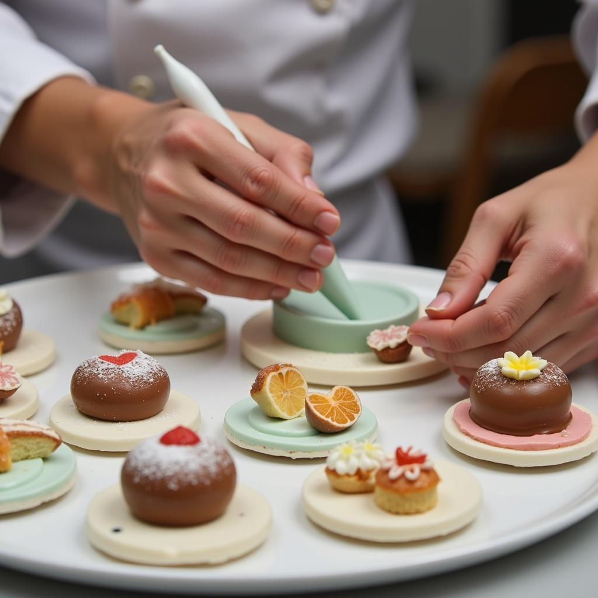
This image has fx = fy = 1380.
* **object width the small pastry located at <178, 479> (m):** 0.050
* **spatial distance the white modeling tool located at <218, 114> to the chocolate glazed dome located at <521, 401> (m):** 0.260
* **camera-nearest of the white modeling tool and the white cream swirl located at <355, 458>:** white cream swirl
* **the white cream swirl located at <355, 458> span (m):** 0.027
